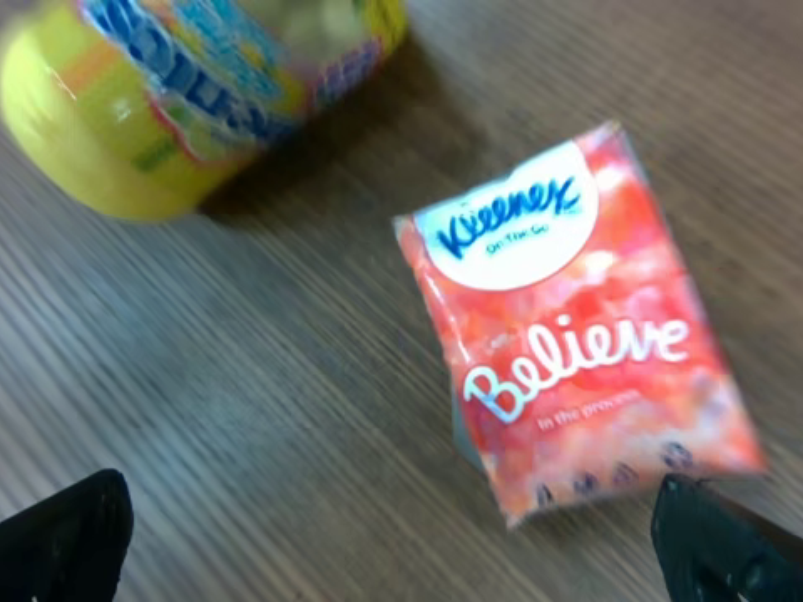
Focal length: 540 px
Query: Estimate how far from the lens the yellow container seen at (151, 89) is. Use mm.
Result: around 118 millimeters
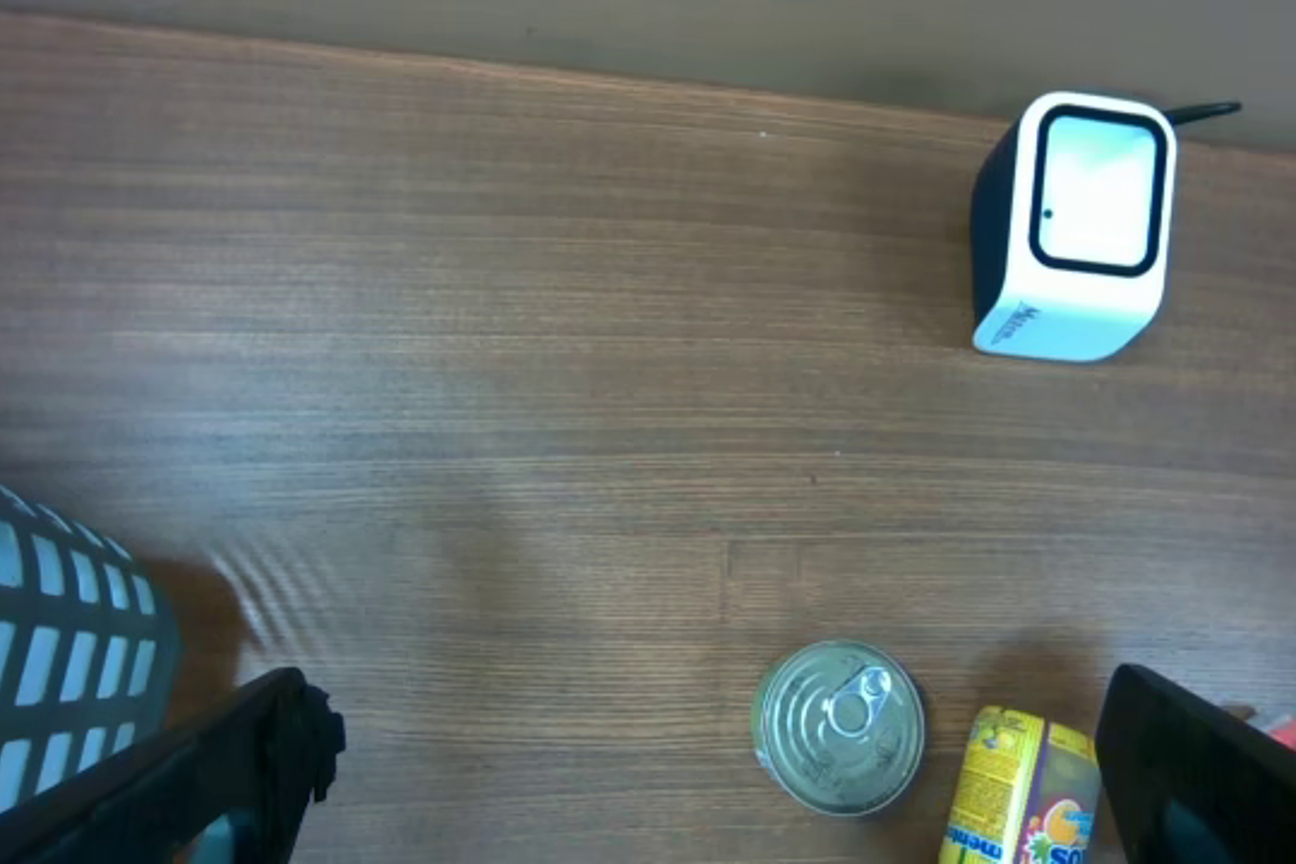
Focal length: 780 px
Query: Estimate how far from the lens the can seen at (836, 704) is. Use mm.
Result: around 352 millimeters
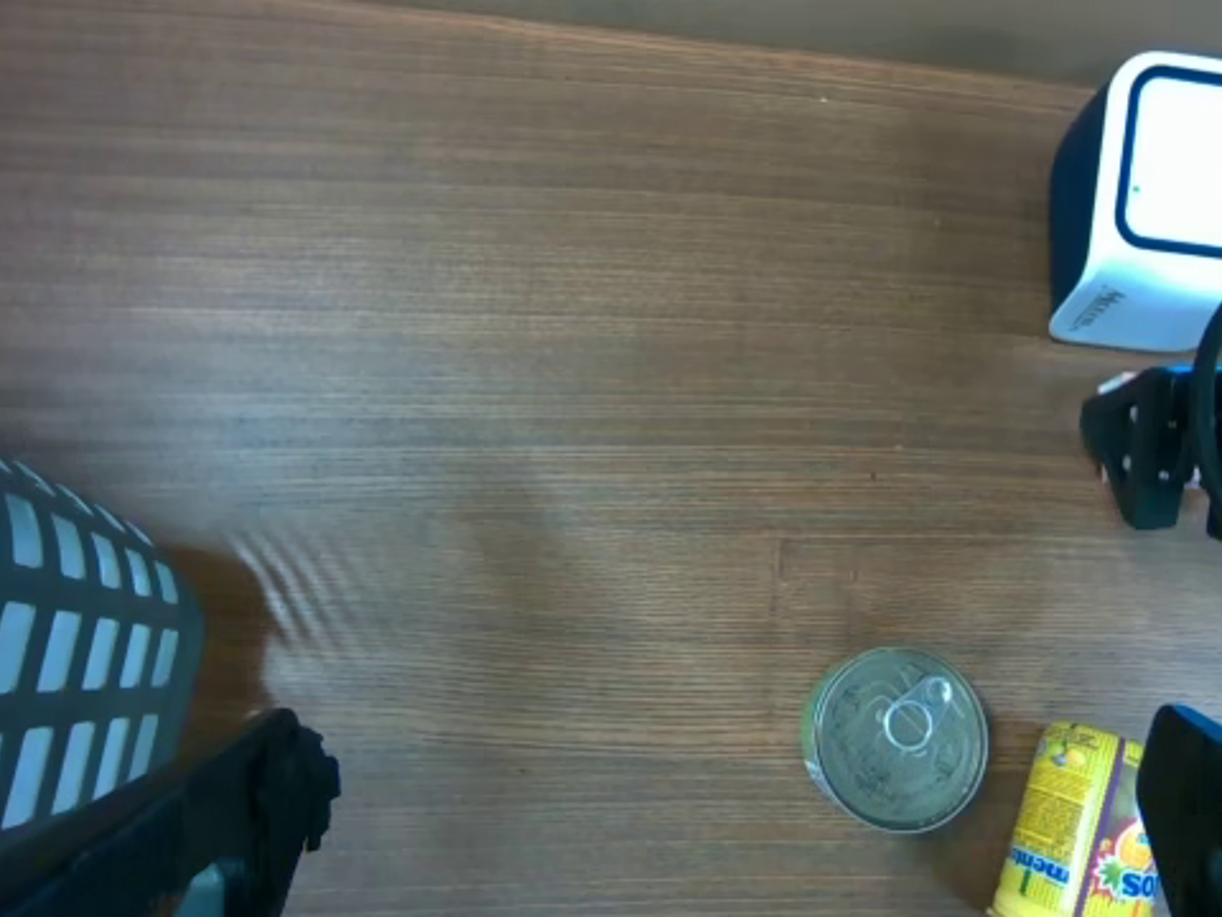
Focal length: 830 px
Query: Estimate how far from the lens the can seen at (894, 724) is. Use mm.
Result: around 348 millimeters
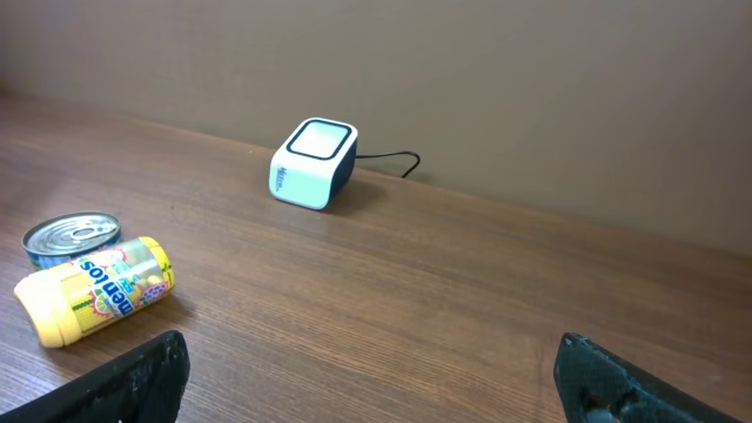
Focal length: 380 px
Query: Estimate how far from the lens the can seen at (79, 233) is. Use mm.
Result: around 354 millimeters
